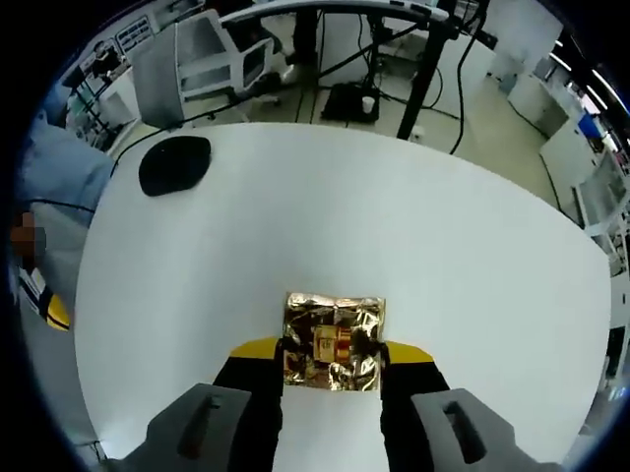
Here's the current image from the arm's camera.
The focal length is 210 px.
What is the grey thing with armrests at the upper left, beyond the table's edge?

It is an office chair.

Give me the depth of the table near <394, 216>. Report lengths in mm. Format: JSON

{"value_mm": 148}

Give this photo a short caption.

Gripper holding a gold packet over a white table

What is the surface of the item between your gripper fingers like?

It is shiny, metallic and crinkled, with bright reflections.

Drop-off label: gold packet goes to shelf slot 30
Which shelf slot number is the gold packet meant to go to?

Slot 30

